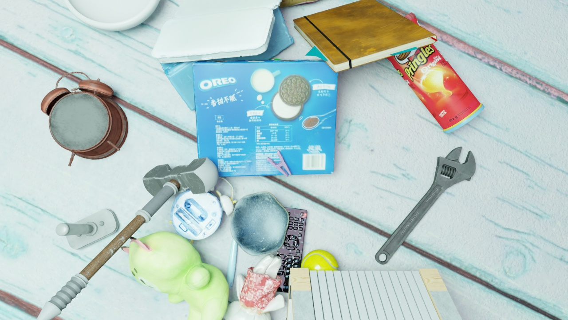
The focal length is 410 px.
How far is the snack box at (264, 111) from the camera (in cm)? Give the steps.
Edges: (196, 117), (336, 117)
Real size parallel to the image plane ~ 24.2 cm
Size in the image = 336 - 196 = 140 px
Distance = focal length * real size / size in the image = 410 * 24.2 / 140 = 70.9 cm
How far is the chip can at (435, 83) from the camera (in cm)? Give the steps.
Edges: (409, 50), (466, 123)
Real size parallel to the image plane ~ 16.9 cm
Size in the image = sqrt((466 - 409)**2 + (123 - 50)**2) = 93 px
Distance = focal length * real size / size in the image = 410 * 16.9 / 93 = 74.5 cm
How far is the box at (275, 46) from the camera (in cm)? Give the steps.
Edges: (174, 88), (289, 32)
Real size parallel to the image plane ~ 23.6 cm
Size in the image = sqrt((289 - 174)**2 + (88 - 32)**2) = 128 px
Distance = focal length * real size / size in the image = 410 * 23.6 / 128 = 75.6 cm
